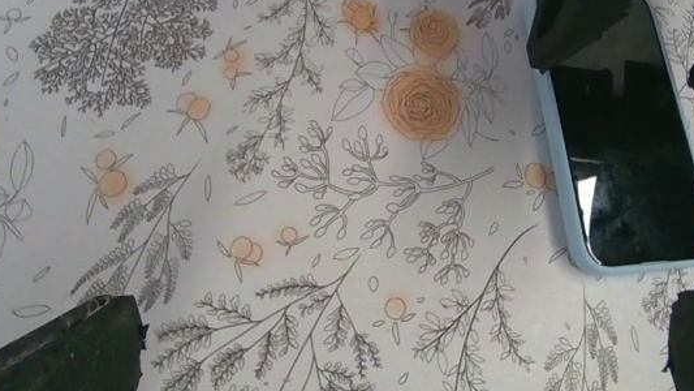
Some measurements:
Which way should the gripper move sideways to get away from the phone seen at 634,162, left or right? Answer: left
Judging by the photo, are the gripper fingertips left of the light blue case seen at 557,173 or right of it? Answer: left
